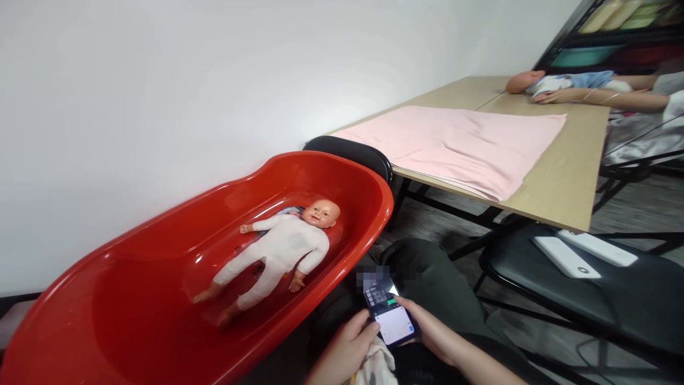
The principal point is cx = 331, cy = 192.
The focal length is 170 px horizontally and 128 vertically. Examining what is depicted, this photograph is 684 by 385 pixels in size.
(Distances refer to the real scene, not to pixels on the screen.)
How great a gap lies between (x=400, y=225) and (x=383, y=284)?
2.596 ft

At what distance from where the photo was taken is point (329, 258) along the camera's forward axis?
501 mm

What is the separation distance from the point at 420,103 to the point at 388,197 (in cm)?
85.9

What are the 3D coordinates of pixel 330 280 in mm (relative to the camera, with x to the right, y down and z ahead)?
(-1, 227, 329)

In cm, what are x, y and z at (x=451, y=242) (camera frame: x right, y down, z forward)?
(73.6, 41.1, 104.1)

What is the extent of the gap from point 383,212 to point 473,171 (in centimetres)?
28.5

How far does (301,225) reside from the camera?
53.4 cm

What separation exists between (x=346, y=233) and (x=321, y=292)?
0.25 m

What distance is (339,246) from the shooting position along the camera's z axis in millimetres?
526

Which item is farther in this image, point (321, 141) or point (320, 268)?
point (321, 141)

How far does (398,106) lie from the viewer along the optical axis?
92.2 centimetres

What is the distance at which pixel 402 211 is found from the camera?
1.17m

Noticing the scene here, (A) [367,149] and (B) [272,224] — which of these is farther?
(B) [272,224]

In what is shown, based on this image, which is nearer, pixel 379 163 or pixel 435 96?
pixel 379 163

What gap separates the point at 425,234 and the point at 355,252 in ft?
2.92

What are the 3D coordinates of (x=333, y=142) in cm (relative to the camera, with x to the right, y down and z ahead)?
(0.9, -23.1, 59.6)

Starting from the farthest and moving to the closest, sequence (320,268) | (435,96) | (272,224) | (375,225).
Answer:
1. (435,96)
2. (272,224)
3. (320,268)
4. (375,225)

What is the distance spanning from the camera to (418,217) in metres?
1.14

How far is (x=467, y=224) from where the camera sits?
3.640 feet

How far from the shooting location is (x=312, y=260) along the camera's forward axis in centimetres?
49.1

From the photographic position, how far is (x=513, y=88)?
87.7cm

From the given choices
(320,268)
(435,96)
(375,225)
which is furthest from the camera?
(435,96)

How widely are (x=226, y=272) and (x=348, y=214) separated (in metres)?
0.41
